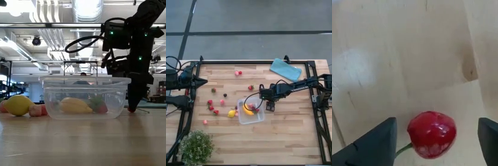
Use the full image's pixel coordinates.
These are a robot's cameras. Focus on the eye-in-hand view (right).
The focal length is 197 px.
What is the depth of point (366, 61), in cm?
10.6
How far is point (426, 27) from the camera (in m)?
0.109
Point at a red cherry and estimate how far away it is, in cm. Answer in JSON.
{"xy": [432, 134], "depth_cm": 10.4}
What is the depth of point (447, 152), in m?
0.122
